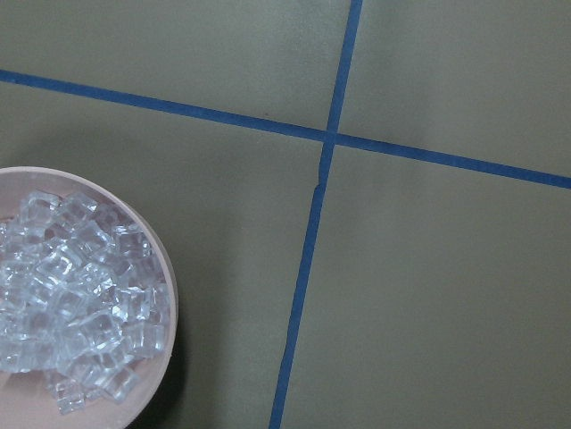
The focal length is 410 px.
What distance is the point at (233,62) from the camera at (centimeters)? 37.2 centimetres
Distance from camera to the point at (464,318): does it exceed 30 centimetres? Yes
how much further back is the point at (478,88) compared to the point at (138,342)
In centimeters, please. 5.5 centimetres
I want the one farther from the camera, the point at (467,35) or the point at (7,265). The point at (467,35)
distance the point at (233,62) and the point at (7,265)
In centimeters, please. 24.9 centimetres
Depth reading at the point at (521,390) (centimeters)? 37.8 centimetres
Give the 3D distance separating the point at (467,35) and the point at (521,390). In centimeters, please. 32.8 centimetres
